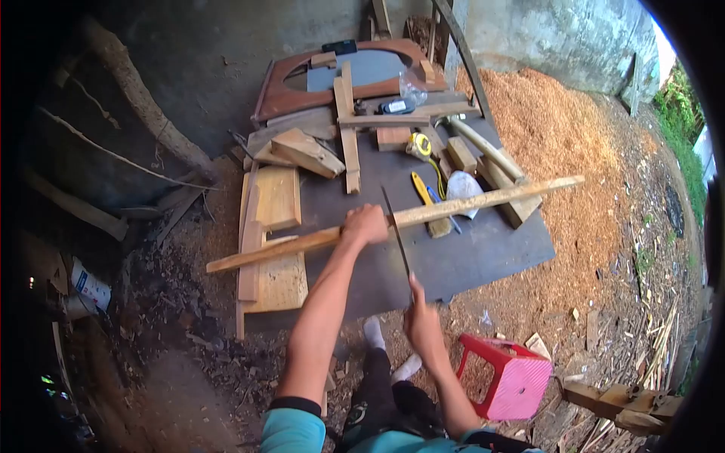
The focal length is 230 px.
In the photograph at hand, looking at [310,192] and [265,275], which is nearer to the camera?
[265,275]

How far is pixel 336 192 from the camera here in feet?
1.865

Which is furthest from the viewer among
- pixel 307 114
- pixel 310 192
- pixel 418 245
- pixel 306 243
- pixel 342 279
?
pixel 307 114

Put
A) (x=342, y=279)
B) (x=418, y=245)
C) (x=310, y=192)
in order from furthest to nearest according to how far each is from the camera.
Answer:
1. (x=310, y=192)
2. (x=418, y=245)
3. (x=342, y=279)

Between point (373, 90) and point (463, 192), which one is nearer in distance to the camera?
point (463, 192)

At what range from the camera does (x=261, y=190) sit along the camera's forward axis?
0.557 metres

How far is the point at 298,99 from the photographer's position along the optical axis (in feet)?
2.317

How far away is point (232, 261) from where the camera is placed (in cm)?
44.6

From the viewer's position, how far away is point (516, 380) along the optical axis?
617 millimetres

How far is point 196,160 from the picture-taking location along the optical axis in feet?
3.588

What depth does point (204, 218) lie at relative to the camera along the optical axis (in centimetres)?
137.7

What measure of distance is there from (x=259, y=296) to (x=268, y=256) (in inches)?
3.85

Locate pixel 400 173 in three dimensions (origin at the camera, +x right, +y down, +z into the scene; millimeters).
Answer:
(84, -154, 571)

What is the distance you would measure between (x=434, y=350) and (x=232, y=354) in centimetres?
137.6

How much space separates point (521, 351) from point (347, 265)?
1139mm

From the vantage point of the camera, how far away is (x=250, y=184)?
0.547m

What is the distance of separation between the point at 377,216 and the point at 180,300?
172.5 cm

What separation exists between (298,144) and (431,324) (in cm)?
49.7

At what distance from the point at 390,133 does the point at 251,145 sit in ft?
1.533

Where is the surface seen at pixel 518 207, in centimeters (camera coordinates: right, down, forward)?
(36.6, -6.4, 47.2)

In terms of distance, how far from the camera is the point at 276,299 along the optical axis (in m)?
0.451

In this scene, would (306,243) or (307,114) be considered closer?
(306,243)

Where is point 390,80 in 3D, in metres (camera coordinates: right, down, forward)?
(0.086, -0.552, 0.703)
